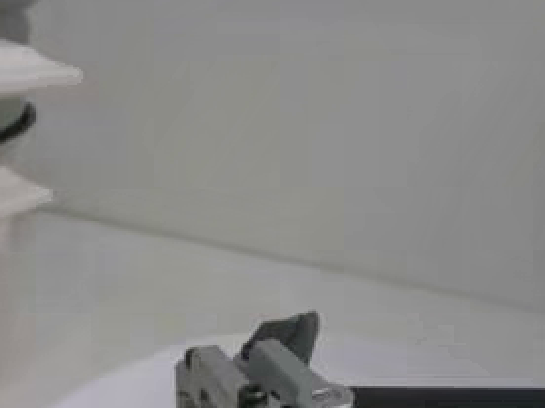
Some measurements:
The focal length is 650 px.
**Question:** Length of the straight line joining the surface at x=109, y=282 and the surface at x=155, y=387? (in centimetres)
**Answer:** 18.2 centimetres

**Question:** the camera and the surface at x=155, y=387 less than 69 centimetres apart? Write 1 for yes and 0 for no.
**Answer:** 1

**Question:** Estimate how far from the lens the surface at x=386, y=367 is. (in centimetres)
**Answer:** 45.6 centimetres

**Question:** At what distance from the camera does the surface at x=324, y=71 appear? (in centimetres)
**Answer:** 58.1 centimetres

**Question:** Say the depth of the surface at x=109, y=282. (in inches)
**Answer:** 22.1 inches

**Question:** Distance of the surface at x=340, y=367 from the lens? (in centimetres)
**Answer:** 44.3 centimetres

